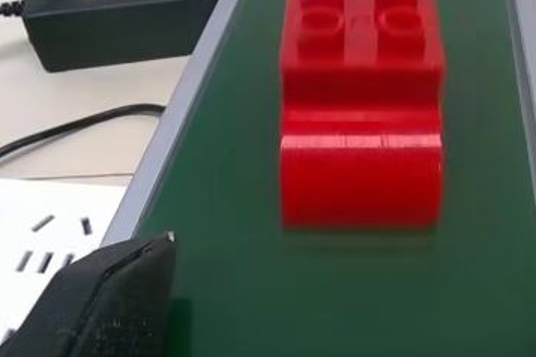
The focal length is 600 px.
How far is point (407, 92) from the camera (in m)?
0.12
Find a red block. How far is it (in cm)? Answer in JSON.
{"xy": [362, 96], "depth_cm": 11.9}
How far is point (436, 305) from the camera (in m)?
0.11
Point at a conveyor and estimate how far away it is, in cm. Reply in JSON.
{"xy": [362, 329], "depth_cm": 10.7}
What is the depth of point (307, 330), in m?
0.11
